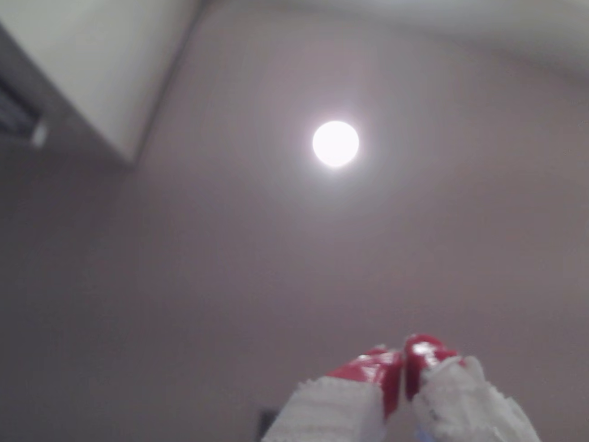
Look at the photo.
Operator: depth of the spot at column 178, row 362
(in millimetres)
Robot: About 656 millimetres
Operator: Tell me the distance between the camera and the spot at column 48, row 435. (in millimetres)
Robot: About 639 millimetres
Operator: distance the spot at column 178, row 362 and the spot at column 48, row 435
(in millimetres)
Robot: About 243 millimetres
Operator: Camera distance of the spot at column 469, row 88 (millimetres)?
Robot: About 715 millimetres
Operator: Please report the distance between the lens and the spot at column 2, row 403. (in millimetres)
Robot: About 650 millimetres
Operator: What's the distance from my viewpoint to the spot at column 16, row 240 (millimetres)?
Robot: About 700 millimetres
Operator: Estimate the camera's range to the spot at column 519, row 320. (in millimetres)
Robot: About 644 millimetres
